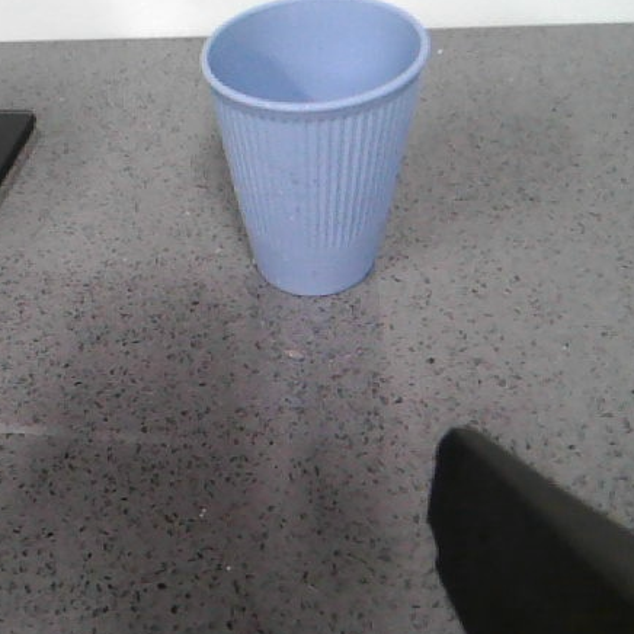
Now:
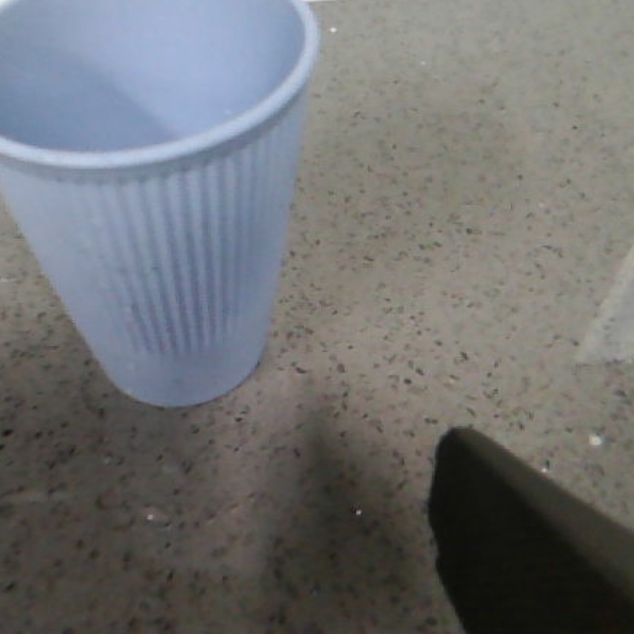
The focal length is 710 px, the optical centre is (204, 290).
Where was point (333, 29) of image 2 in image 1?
[440, 51]
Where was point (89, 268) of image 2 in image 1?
[276, 179]
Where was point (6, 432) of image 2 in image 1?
[195, 302]
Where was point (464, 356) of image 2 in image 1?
[517, 278]
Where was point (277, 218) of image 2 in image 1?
[393, 159]
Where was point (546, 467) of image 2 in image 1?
[565, 346]
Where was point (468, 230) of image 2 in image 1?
[531, 198]
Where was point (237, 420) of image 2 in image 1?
[351, 306]
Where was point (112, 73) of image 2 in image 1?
[290, 68]
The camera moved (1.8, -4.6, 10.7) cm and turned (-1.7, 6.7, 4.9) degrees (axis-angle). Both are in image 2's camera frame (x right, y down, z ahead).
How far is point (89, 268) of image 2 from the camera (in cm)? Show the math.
Match in image 1: (276, 179)
Lens distortion: small
With the camera's turn undone = (276, 179) rotated by (1.7, -6.7, -4.9) degrees = (182, 156)
Parallax in y = 156 - 268 = -112 px
Pixels from centre = 156 - 290 = -134 px
Depth = (focal length × move down - pixels from centre × move ahead) / parallax = (710 × (-4.6) - (-134) × 10.7) / (-112) = (-3266 - (-1433.8)) / (-112) = -1832.2 / (-112) = 16.4 cm
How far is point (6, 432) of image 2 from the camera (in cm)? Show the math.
Match in image 1: (195, 302)
Lens distortion: small
With the camera's turn undone = (195, 302) rotated by (1.7, -6.7, -4.9) degrees = (112, 285)
Parallax in y = 285 - 432 = -147 px
Pixels from centre = 285 - 290 = -5 px
Depth = (focal length × move down - pixels from centre × move ahead) / parallax = (710 × (-4.6) - (-5) × 10.7) / (-147) = (-3266 - (-53.5)) / (-147) = -3212.5 / (-147) = 21.9 cm
